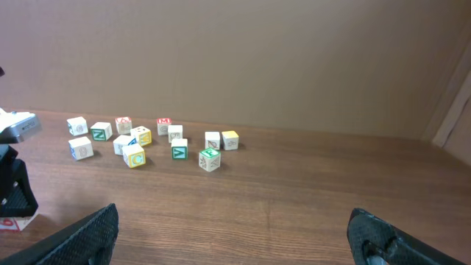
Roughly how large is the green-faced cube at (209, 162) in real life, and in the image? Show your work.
True size ≈ 4.2 cm
Edge pixels: (209, 148), (209, 171)
Size in the image = 171 − 148 = 23 px
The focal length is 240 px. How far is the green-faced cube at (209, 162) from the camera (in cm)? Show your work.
Distance from the camera = focal length × true size ÷ size in the image = 240 × 4.2 ÷ 23 = 43.8 cm
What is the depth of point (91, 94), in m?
0.614
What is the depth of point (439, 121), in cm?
62.6
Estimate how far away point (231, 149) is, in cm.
51.8
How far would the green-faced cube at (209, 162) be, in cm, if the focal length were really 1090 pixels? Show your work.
Distance from the camera = focal length × true size ÷ size in the image = 1090 × 4.2 ÷ 23 = 199.0 cm
